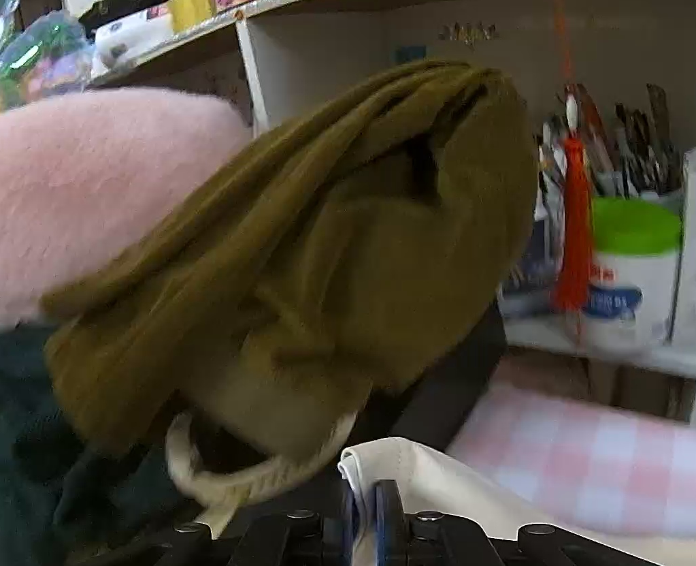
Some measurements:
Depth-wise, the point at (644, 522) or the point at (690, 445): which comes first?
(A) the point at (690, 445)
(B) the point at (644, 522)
(B)
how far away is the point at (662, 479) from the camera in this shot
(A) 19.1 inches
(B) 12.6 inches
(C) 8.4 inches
(C)
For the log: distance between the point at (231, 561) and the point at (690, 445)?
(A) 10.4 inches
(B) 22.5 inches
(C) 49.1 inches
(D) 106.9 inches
(A)
